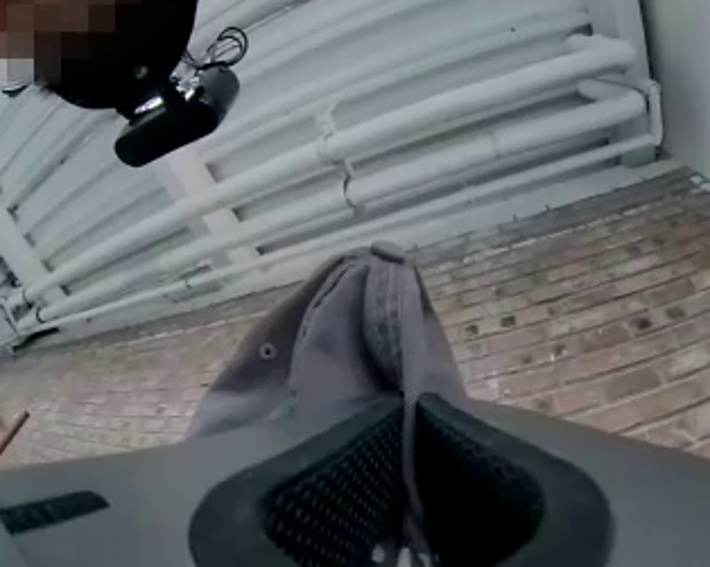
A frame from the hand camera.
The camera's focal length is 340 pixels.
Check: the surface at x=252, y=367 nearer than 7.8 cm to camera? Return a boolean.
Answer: false
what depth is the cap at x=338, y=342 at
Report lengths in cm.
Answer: 13 cm
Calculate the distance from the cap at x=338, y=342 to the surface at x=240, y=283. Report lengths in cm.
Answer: 143 cm
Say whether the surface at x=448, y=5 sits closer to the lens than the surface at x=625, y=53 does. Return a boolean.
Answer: false
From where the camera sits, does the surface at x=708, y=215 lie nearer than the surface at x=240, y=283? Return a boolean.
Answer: true
